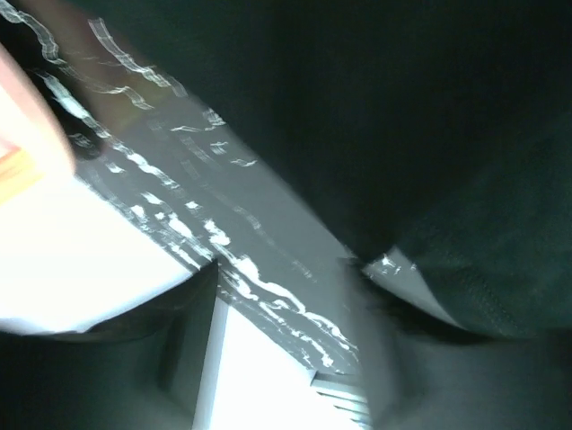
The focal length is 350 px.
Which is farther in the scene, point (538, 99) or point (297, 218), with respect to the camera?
point (297, 218)

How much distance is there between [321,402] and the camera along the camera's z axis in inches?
16.16

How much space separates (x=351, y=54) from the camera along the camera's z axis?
0.336 ft

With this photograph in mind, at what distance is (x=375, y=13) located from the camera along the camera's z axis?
91mm

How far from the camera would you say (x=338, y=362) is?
0.30 m

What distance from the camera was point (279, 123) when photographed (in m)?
0.14

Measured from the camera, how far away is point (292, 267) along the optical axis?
0.22 m

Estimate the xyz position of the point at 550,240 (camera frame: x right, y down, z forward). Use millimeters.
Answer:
(85, 8, 111)

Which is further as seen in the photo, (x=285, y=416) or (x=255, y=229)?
(x=285, y=416)

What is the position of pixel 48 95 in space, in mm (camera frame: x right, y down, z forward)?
(-153, -77, 224)

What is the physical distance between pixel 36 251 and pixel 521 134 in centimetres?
36.1

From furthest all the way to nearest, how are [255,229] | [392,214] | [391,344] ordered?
[255,229] > [392,214] > [391,344]

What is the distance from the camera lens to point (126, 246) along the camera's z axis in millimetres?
344

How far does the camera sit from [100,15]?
14.7 cm

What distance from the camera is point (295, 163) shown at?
14.9cm

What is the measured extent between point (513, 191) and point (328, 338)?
0.664ft

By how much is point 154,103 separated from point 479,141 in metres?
0.14

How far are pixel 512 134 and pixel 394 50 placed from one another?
39 millimetres

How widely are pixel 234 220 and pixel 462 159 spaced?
13.9 cm

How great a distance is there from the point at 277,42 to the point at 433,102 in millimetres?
52

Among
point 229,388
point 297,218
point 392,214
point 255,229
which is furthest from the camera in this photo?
point 229,388

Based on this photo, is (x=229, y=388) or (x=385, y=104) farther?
(x=229, y=388)

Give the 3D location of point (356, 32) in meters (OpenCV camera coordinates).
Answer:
(0.020, -0.051, 0.097)
